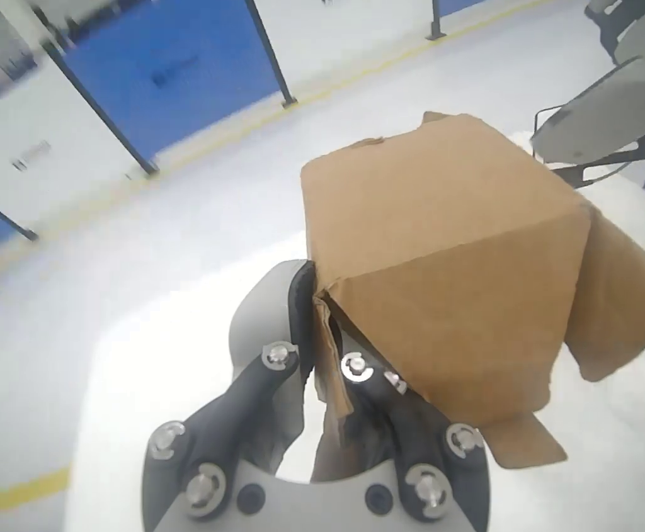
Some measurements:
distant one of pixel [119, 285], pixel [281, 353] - Pixel [119, 285].
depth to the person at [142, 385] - Not found.
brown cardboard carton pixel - [438, 255]
